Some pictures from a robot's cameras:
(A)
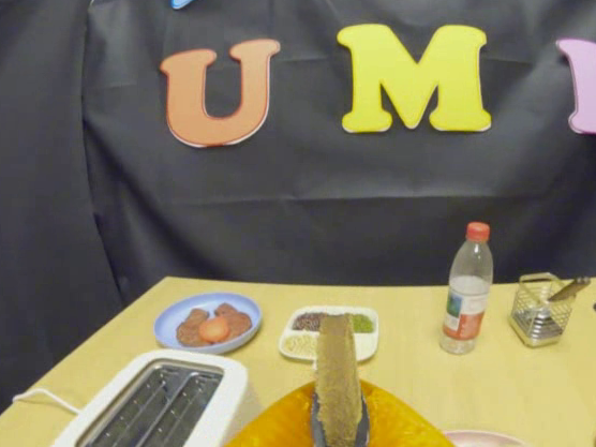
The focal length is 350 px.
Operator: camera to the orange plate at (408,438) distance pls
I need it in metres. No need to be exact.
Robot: 0.08 m
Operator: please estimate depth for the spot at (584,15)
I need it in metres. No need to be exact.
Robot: 0.51 m
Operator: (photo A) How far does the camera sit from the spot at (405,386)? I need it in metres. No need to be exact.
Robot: 0.41 m
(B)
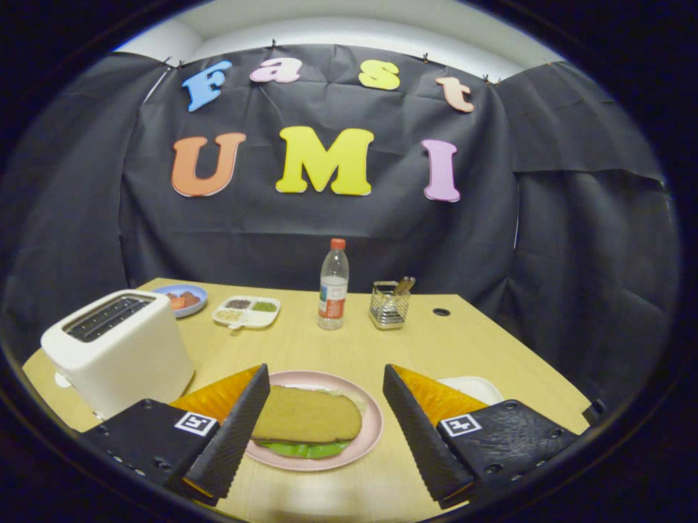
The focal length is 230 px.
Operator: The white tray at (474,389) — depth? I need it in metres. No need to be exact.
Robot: 0.31 m
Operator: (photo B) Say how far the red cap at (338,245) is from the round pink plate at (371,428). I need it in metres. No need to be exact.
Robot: 0.40 m
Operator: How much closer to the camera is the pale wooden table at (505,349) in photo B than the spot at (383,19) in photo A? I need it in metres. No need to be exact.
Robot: 0.23 m
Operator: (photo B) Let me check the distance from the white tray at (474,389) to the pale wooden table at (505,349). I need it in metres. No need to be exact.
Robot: 0.22 m
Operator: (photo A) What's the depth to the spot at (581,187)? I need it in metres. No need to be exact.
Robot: 0.68 m
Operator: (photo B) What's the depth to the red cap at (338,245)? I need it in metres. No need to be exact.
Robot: 0.50 m
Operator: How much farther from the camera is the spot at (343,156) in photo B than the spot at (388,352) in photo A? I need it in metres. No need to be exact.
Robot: 0.32 m
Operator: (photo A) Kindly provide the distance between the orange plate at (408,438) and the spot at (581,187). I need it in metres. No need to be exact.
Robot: 0.94 m
